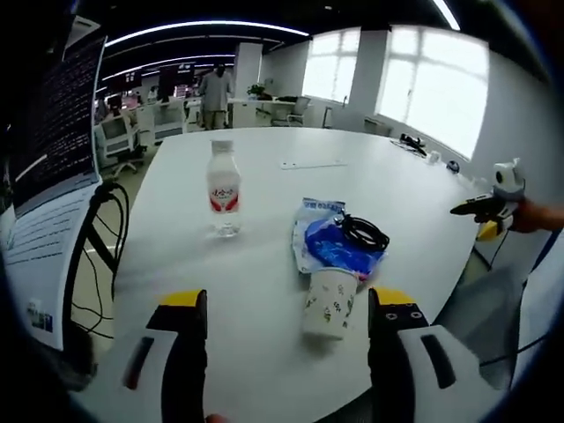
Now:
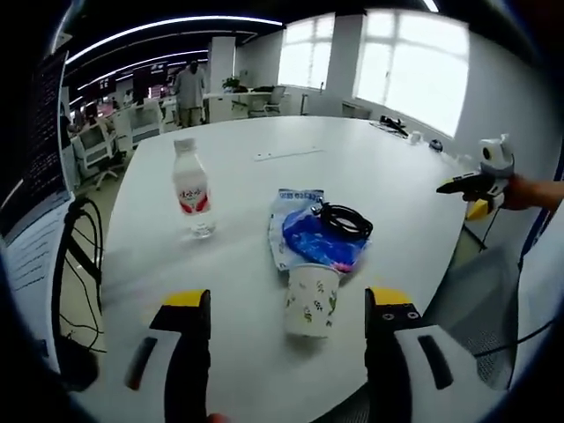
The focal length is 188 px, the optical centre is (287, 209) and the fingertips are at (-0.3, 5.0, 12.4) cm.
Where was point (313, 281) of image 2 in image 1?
[335, 284]
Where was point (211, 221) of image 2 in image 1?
[237, 222]
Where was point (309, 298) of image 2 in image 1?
[330, 299]
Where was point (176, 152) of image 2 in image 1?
[212, 152]
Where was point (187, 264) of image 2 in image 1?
[209, 261]
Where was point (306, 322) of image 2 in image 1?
[325, 322]
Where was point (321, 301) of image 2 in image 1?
[340, 303]
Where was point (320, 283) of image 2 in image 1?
[341, 286]
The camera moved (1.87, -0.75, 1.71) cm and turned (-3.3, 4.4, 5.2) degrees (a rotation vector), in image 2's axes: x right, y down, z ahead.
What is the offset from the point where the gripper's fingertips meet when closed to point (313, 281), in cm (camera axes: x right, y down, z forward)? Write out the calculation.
Same point in image 1: (335, 284)
Lens distortion: too large to triangulate
Depth by eye ≈ 19.4 cm
Right of the camera ≈ 2.8 cm
Down from the camera ≈ 7.9 cm
From the fingertips = (right, down, depth) − fingertips = (2.8, 7.9, 19.4) − (-0.3, 5.0, 12.4) = (3.1, 2.9, 7.0) cm
Would the fingertips close on that exact spot? no
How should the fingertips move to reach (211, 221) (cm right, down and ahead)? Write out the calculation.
Same point in image 1: (237, 222)
Lens distortion: too large to triangulate
Depth by eye ≈ 29.9 cm
Right of the camera ≈ -12.8 cm
Down from the camera ≈ 2.0 cm
From the fingertips = (right, down, depth) − fingertips = (-12.8, 2.0, 29.9) − (-0.3, 5.0, 12.4) = (-12.5, -3.0, 17.5) cm
Would the fingertips close on that exact spot? no
